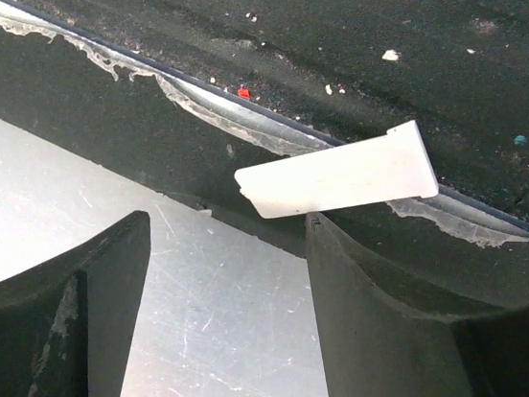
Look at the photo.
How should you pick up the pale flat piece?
Grip its long edges gently.
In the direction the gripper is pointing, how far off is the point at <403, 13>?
18 millimetres
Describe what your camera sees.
A flat, pale elongated piece with a small step at one end lies across a seam on a worn black surface, with peeling, clear-looking material along the seam. Small specks of debris, including a red one, are scattered nearby. Two dark gripper fingers reach in from the bottom, over a scratched, light grey surface.
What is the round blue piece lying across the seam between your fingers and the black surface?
The piece lying across the seam is white and elongated, not round and blue.
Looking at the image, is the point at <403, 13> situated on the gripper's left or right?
right
